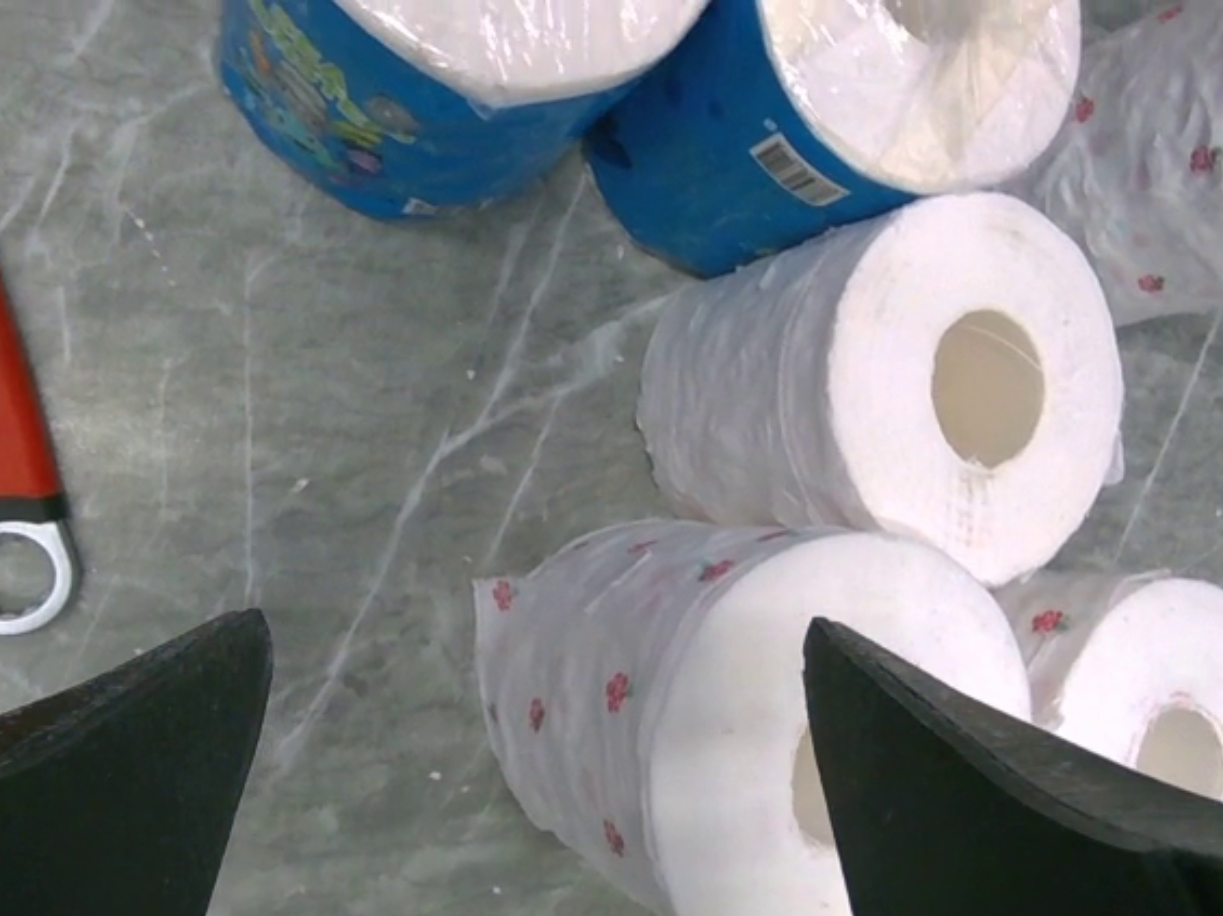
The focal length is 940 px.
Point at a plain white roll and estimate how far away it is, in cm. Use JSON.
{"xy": [882, 377], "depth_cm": 22.8}
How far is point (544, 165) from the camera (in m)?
0.255
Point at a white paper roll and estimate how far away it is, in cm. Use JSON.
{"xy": [639, 644], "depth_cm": 21.3}
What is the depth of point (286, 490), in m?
0.273
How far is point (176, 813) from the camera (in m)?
0.115
